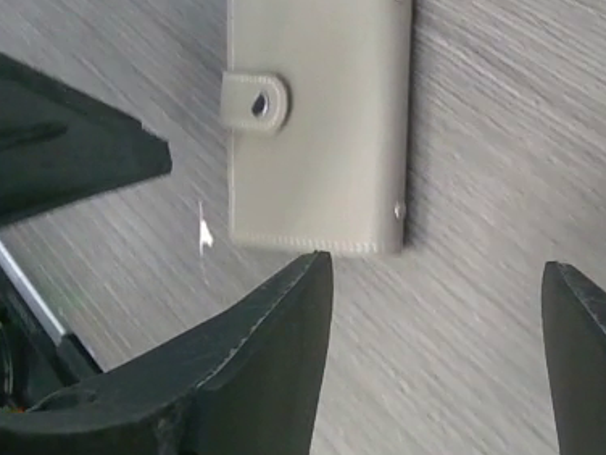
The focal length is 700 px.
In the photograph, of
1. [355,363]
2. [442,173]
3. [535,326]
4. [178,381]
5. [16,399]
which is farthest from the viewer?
[16,399]

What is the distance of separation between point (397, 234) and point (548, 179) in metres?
0.055

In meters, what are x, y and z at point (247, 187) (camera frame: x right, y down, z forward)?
(-0.020, -0.015, 0.272)

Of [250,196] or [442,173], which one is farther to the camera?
[250,196]

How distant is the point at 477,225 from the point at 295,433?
0.408 ft

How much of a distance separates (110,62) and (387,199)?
0.603 ft

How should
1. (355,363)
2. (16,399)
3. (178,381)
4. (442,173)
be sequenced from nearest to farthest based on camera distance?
1. (178,381)
2. (442,173)
3. (355,363)
4. (16,399)

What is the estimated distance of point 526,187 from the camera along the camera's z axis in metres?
0.212

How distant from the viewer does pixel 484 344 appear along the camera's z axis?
22.5 centimetres

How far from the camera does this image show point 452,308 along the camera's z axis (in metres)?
0.232

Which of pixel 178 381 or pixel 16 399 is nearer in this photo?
pixel 178 381

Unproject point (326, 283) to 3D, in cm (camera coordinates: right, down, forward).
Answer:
(0.6, 1.2, 14.9)

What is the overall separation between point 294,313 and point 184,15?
0.762 ft

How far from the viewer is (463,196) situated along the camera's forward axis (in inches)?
8.96

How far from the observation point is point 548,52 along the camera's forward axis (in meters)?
0.204

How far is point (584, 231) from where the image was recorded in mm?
200

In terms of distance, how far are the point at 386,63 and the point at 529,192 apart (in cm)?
6.6

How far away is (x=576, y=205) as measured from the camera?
201 mm

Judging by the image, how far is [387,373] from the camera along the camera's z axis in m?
0.252

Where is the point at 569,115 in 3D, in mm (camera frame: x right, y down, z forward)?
(81, -34, 201)

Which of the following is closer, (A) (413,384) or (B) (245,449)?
(B) (245,449)

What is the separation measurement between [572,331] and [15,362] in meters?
0.347

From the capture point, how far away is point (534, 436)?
0.703 ft
